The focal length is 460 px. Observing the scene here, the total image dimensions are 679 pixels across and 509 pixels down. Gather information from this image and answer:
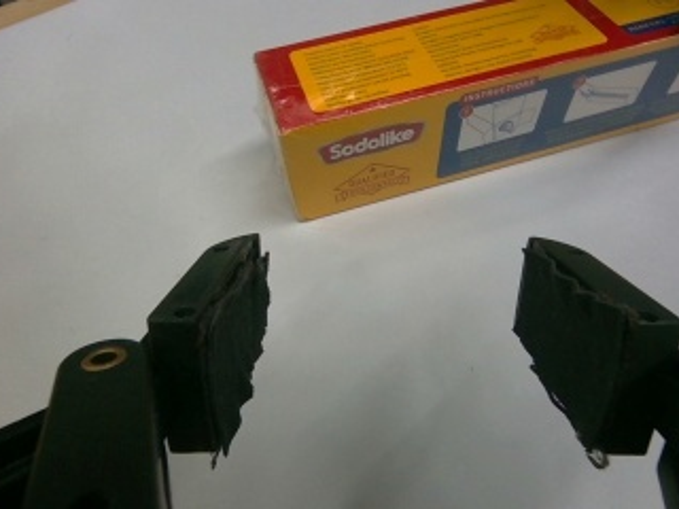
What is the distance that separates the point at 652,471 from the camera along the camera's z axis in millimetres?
133

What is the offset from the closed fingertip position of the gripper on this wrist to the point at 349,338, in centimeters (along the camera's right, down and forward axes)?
(-0.9, 2.4, 5.7)

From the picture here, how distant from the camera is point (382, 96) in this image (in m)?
0.170

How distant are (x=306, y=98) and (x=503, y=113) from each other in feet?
0.267

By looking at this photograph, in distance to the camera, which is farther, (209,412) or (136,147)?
(136,147)

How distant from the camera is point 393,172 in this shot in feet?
0.643

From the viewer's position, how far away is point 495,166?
0.694 ft

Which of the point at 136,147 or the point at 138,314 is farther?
the point at 136,147

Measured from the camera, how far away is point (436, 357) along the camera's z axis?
6.37 inches

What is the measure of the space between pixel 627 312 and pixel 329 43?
16.0cm

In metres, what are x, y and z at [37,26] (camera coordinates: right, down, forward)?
(-0.223, -0.169, 0.340)

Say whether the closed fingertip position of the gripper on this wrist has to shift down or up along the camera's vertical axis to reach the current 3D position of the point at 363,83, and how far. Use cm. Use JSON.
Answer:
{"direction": "up", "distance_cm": 7.1}

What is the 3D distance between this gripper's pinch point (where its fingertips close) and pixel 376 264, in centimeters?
7.6

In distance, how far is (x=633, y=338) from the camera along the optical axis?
6.8 cm

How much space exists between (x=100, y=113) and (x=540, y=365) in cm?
27.2

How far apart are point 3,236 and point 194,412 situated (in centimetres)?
19.9

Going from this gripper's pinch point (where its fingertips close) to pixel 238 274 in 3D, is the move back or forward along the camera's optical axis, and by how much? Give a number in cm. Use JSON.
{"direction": "back", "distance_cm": 2.2}

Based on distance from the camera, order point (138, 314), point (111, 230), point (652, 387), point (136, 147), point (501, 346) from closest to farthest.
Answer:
point (652, 387) → point (501, 346) → point (138, 314) → point (111, 230) → point (136, 147)

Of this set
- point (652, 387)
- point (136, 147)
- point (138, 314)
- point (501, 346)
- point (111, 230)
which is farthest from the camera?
point (136, 147)

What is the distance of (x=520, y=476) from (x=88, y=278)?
182 millimetres

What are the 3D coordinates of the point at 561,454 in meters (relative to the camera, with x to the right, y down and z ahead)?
(0.068, 0.062, 0.140)

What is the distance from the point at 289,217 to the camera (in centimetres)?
20.7

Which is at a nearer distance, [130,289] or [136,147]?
[130,289]

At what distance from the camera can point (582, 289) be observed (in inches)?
3.16

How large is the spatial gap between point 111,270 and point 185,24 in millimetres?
209

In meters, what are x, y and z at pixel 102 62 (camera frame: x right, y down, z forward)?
(-0.154, -0.126, 0.301)

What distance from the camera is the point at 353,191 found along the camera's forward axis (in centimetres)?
19.8
